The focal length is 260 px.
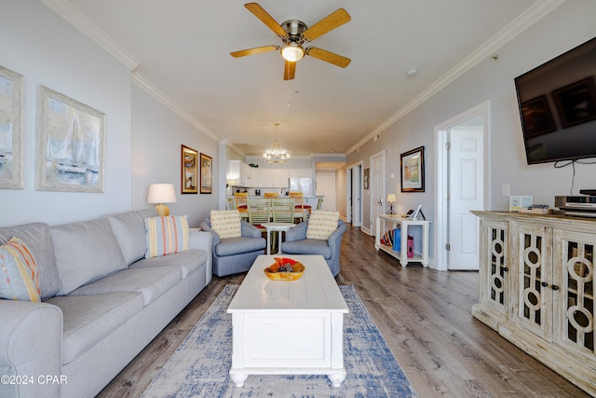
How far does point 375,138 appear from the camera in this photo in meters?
6.39

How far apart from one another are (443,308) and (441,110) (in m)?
2.69

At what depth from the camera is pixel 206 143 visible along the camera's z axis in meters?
6.26

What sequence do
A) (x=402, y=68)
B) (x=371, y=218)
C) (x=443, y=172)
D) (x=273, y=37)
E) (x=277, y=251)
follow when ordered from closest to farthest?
(x=273, y=37)
(x=402, y=68)
(x=443, y=172)
(x=277, y=251)
(x=371, y=218)

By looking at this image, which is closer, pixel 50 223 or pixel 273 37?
pixel 50 223

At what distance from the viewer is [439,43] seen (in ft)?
8.90

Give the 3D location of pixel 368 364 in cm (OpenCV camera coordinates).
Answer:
(47, 111, 172)

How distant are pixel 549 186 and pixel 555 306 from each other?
0.99m

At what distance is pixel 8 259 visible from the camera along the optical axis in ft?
4.32

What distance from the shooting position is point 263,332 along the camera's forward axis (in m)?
1.56

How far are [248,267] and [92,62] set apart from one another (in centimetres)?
296

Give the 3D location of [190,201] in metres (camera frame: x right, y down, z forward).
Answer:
(-2.21, 0.06, 5.24)

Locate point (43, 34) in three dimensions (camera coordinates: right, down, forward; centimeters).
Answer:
(-206, -133, 206)

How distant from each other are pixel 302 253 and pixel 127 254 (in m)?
2.00

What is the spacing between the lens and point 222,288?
3129 millimetres

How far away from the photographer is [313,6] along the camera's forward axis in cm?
216

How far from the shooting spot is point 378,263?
14.2ft

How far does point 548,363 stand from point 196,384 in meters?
2.29

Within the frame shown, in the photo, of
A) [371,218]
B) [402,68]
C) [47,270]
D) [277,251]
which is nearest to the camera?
[47,270]

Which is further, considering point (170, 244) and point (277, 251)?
point (277, 251)

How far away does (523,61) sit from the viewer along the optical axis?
7.79 feet

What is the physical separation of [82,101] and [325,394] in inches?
125
